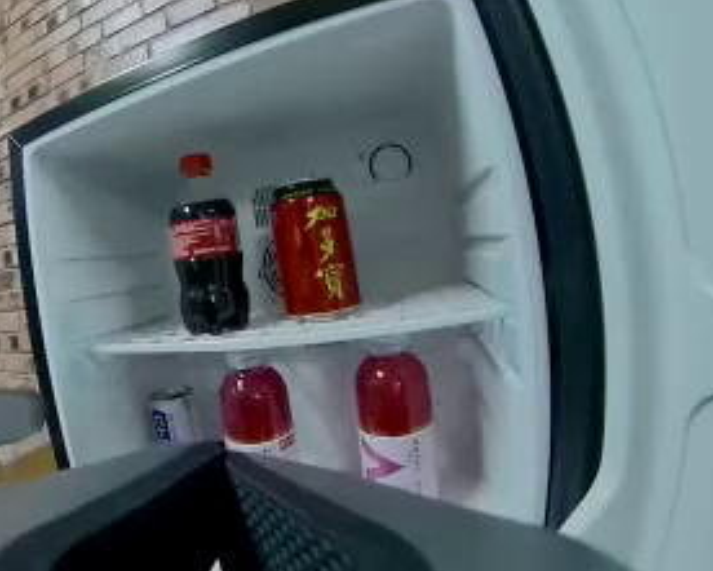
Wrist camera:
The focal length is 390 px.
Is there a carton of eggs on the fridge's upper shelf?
No, there isn't.
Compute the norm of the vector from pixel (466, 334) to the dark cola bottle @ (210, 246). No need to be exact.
27 centimeters
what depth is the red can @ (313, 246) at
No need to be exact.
32 centimeters
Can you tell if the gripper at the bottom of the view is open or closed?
The gripper looks closed, though its tips are only partly clear.
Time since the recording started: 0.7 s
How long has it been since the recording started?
0.7 s
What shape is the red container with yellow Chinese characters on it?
It is a cylinder.
